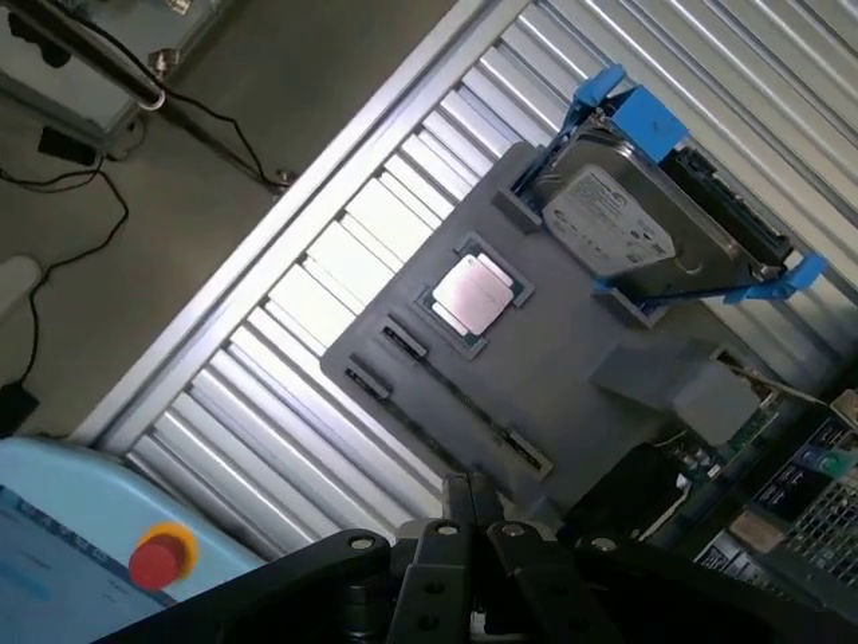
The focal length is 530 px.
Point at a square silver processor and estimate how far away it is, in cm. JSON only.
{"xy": [472, 295], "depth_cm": 34.3}
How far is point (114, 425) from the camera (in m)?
0.37
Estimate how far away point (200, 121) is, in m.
1.16
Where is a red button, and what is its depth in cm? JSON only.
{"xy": [158, 560], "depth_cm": 30.7}
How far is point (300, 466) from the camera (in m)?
0.37
